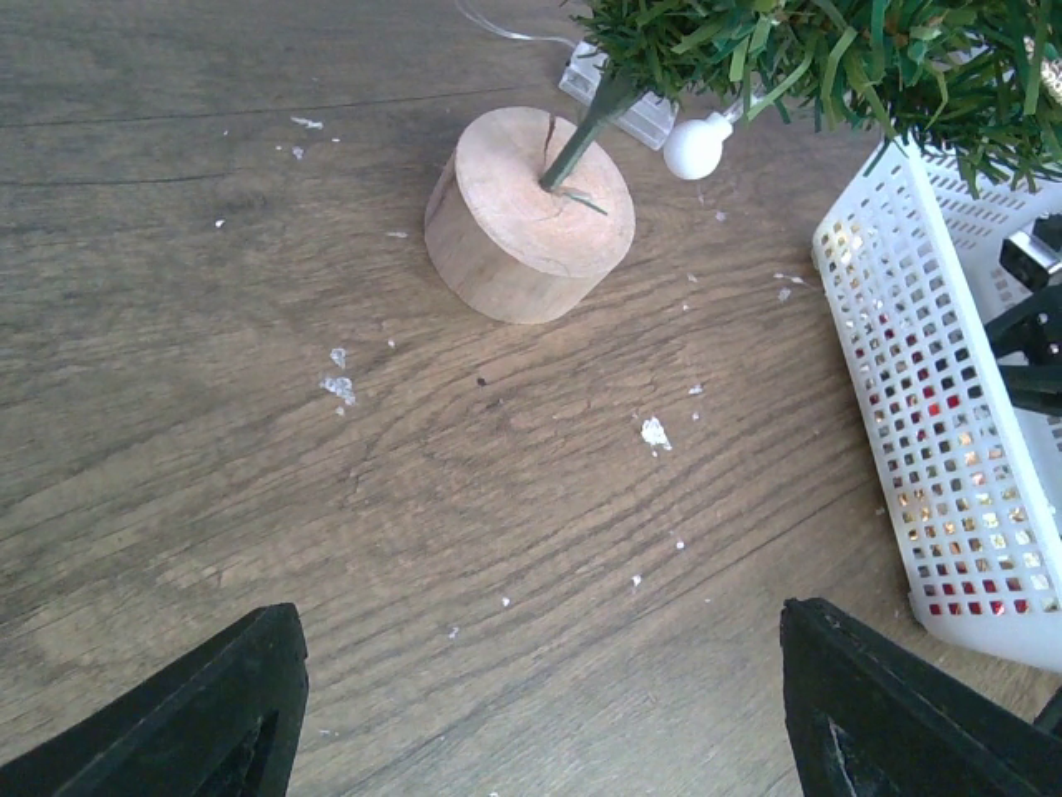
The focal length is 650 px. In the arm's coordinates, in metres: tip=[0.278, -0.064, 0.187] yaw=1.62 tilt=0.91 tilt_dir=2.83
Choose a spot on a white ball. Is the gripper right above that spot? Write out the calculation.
White ball: at (694, 141)
Going straight down, the gripper lands at: (348, 662)
Error right in the image ≈ 0.050 m
Error up in the image ≈ 0.126 m
Image right, in the arm's axes = (cos(yaw), sin(yaw)) = (cos(1.62), sin(1.62)) = (-0.049, 0.999)
Image up, in the arm's axes = (-sin(yaw), cos(yaw)) = (-0.999, -0.049)
Move = error right × image right + error up × image up = 0.050 × (-0.049, 0.999) + 0.126 × (-0.999, -0.049) = (-0.128, 0.044) m
Target = tip + move = (0.278, -0.064) + (-0.128, 0.044) = (0.150, -0.020) m
Length of the move = √((-0.128)² + 0.044²) = 0.135 m
Lined up (within 0.02 m)? 0.135 ≥ 0.02, so no
